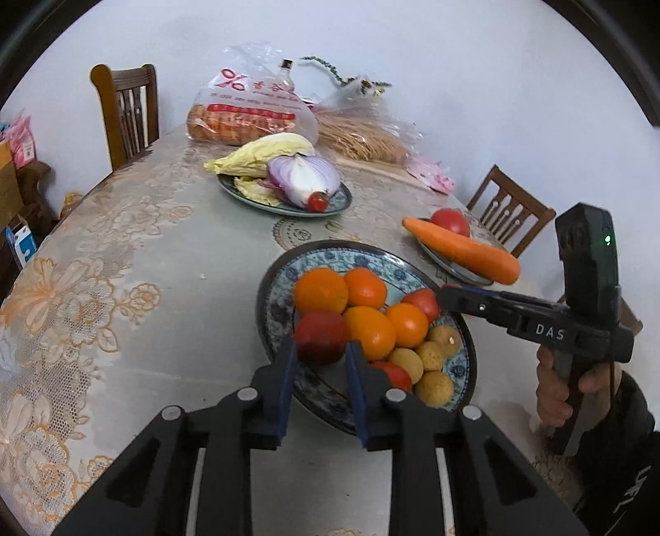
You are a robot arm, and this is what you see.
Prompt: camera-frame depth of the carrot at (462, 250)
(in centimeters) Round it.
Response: 26 centimeters

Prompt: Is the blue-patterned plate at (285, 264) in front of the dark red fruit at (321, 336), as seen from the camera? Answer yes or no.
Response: no

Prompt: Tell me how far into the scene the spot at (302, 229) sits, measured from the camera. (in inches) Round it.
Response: 10 inches

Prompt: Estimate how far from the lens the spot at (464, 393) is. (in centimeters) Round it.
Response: 14 centimeters

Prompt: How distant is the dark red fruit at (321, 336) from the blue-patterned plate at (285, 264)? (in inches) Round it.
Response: 3 inches

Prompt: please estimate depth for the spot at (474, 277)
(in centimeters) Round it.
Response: 28 centimeters

